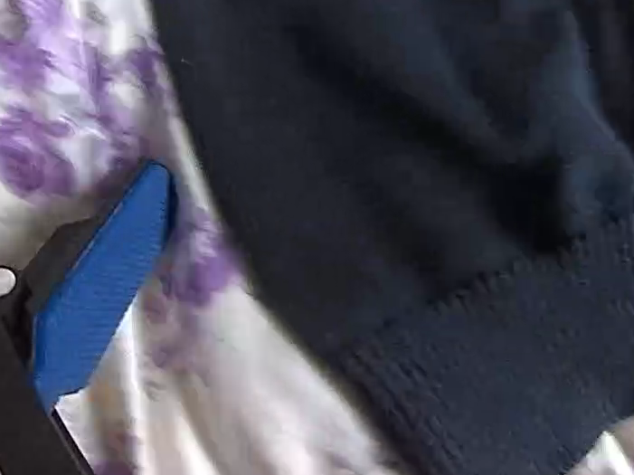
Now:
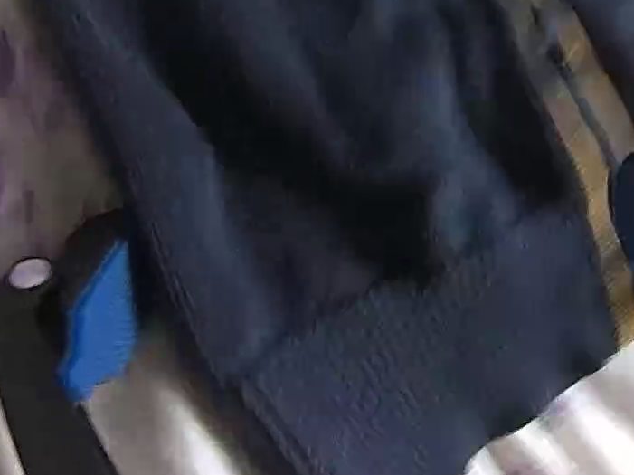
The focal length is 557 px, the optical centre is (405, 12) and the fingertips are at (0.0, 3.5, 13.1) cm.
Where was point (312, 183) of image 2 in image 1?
[452, 167]
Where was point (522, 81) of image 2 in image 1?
out of view
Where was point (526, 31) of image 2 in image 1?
out of view
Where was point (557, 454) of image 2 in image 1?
out of view
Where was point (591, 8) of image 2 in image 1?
out of view
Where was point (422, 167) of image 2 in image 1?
[558, 147]
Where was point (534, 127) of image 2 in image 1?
out of view
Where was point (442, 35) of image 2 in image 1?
[575, 22]
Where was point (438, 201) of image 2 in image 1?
[573, 178]
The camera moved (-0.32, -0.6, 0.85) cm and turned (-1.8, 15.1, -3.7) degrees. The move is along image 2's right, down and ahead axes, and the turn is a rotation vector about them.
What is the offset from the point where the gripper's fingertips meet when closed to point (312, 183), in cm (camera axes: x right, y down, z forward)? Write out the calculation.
Match in image 1: (452, 167)
Lens distortion: small
With the camera's turn undone = (452, 167) rotated by (1.8, -15.1, 3.7) degrees = (295, 148)
Shift in y = 148 - 183 = -35 px
Pixels from centre = 148 - 12 = 136 px
Depth = (focal length * move down - pixels from centre * move ahead) / shift = (557 * (-0.6) - 136 * 0.85) / (-35) = (-334.2 - 115.6) / (-35) = -449.8 / (-35) = 12.9 cm
Right of the camera = (x - centre x) * depth / focal length = (312 - 405) * 12.9 / 557 = -2.2 cm
Down from the camera = (y - centre y) * depth / focal length = (183 - 12) * 12.9 / 557 = 4.0 cm
Offset = (right, down, depth) - fingertips = (-2.2, 4.0, 12.9) - (0.0, 3.5, 13.1) = (-2.2, 0.5, -0.2) cm
If I closed now, would that point be between the fingertips? maybe
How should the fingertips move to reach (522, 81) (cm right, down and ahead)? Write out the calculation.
Match in image 1: out of view, so can't triangulate
Estimated depth ~ 16.6 cm
Right of the camera = (x - centre x) * depth / focal length = (522 - 405) * 16.6 / 557 = 3.5 cm
Down from the camera = (y - centre y) * depth / focal length = (81 - 12) * 16.6 / 557 = 2.1 cm
Offset = (right, down, depth) - fingertips = (3.5, 2.1, 16.6) - (0.0, 3.5, 13.1) = (3.5, -1.4, 3.5) cm
If I closed now, would that point be between the fingertips? no
